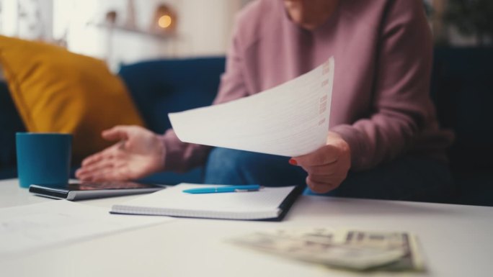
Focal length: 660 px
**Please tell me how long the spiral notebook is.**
Approximately 207 millimeters.

